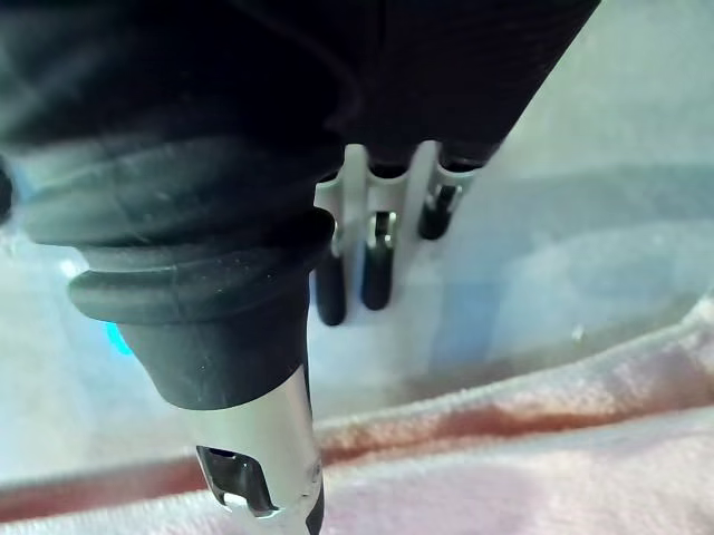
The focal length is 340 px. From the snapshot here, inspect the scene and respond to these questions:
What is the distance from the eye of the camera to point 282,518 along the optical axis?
83 mm

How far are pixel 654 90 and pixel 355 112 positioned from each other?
17.0 cm

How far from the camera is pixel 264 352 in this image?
0.061 metres

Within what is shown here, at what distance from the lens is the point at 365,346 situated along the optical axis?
132 mm

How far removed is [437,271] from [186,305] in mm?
104

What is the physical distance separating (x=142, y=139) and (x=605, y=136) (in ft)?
0.577

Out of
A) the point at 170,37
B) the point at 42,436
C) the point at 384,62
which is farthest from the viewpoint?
the point at 42,436

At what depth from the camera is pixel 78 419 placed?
12.1 cm

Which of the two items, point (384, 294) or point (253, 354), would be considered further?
point (384, 294)

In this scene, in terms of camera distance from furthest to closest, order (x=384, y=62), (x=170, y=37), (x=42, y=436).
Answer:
(x=42, y=436)
(x=384, y=62)
(x=170, y=37)

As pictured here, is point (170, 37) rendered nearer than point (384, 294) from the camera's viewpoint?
Yes

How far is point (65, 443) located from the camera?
0.395 feet

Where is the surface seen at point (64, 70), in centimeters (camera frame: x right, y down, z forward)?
(-2.9, -2.2, 3.5)

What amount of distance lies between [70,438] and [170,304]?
0.372ft

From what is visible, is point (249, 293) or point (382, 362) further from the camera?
point (382, 362)

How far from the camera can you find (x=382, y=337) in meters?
0.132

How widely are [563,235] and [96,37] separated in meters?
0.158

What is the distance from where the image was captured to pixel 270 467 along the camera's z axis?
0.245 ft

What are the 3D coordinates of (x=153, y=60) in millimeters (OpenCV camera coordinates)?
(-21, -23, 36)

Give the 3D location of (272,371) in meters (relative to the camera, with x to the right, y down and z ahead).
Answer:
(-0.014, 0.017, 0.064)

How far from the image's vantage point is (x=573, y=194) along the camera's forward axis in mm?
143

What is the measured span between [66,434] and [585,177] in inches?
8.84

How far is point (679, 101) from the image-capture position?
0.150 m
